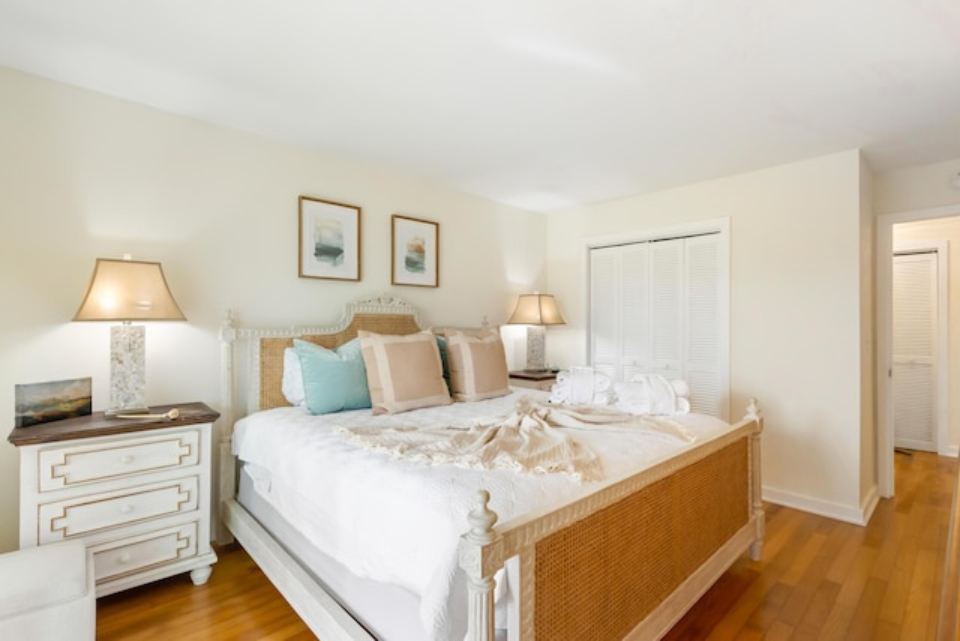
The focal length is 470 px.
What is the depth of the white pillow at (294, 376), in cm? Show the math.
Edges: (292, 347), (292, 405)
Physical span ~ 34.2 cm
Apparent span = 405 - 347 = 58 px
Distance = focal length * physical span / apparent span = 470 * 34.2 / 58 = 277.1 cm
